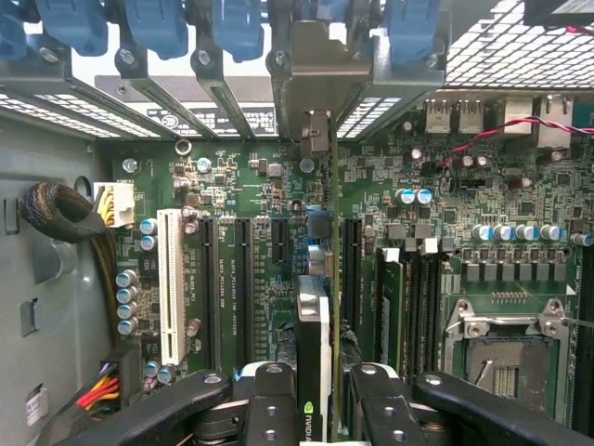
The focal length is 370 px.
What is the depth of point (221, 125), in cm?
17.8
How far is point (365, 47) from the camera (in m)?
0.097
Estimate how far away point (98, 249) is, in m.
0.198
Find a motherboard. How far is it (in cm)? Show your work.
Pixel: (460, 253)
Opposite edges: (118, 248), (581, 282)
Apparent span = √((581 - 118)² + (282 - 248)²) = 464 px
Actual span ≈ 27.4 cm
Distance = focal length × actual span / apparent span = 370 × 27.4 / 464 = 21.8 cm
